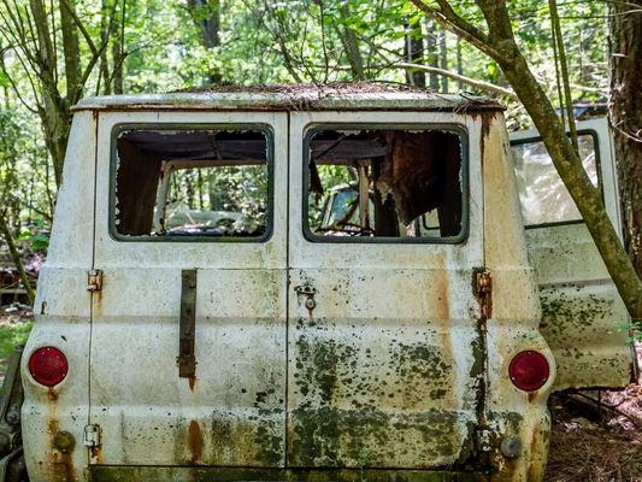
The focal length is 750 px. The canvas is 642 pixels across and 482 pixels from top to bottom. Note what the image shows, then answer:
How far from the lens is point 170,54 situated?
67.9 ft

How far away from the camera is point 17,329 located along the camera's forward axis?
10705mm

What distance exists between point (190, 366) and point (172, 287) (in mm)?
349

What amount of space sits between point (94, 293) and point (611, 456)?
9.62ft

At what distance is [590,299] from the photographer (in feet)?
13.6

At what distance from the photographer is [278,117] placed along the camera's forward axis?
10.7 ft

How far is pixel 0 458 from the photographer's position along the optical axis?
3.61m

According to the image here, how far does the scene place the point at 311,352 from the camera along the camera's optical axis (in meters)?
3.21

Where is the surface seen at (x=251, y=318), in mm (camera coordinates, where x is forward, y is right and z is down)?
(3208, -301, 334)

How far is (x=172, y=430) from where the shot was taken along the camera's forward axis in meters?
3.19

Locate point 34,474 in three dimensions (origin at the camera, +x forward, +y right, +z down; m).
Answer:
(3.22, -1.24, 1.01)

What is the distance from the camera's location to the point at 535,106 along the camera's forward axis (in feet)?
12.3

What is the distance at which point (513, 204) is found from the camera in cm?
327

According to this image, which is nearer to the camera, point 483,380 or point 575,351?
point 483,380

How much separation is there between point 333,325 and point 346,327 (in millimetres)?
57

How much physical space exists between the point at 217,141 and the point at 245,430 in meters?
1.89

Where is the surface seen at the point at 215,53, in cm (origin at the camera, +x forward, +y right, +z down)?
(1382, -197, -347)

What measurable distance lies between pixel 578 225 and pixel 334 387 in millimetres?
1888

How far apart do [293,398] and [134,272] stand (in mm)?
873

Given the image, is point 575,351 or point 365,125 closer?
point 365,125
